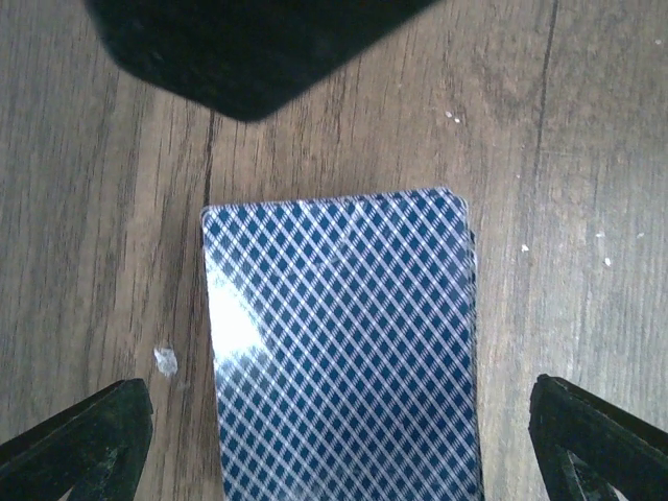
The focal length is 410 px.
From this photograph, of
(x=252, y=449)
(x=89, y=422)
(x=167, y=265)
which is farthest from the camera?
(x=167, y=265)

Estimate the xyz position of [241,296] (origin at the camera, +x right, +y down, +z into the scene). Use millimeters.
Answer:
(-22, 10, 94)

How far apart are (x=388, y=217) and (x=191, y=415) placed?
0.09 metres

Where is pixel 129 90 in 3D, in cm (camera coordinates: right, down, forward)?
(-6.5, -5.1, 12.7)

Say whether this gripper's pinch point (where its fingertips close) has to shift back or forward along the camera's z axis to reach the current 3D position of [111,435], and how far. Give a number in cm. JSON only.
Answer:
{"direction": "back", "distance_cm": 1.7}

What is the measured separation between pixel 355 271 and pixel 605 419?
0.06 metres

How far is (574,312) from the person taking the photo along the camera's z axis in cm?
13.0

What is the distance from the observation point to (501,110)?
0.425 ft

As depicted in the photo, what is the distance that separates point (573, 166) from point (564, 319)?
0.05m

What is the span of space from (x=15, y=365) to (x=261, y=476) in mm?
90

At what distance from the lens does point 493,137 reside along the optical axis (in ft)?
0.42

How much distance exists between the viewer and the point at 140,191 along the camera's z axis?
127 millimetres

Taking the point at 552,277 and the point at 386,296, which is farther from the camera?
the point at 552,277

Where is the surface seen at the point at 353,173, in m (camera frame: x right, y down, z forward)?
(0.005, -0.025, 0.128)

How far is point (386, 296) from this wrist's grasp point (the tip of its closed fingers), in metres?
0.03

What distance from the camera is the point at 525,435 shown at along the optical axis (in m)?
0.13

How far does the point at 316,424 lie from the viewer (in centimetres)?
9.5

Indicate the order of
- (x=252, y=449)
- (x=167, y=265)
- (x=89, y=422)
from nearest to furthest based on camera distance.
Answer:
(x=89, y=422) < (x=252, y=449) < (x=167, y=265)

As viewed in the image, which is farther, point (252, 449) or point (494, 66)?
point (494, 66)

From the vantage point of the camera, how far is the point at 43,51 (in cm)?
12.6

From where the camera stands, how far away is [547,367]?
5.12 inches

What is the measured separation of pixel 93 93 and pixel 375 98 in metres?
0.09

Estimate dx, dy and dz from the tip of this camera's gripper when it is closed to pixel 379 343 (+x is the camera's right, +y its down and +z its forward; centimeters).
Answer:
(0.9, -1.4, 0.0)

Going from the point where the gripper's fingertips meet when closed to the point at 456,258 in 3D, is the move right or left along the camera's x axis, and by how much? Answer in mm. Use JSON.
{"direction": "right", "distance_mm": 27}

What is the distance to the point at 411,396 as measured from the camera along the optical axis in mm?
95

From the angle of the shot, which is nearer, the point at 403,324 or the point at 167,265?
the point at 403,324
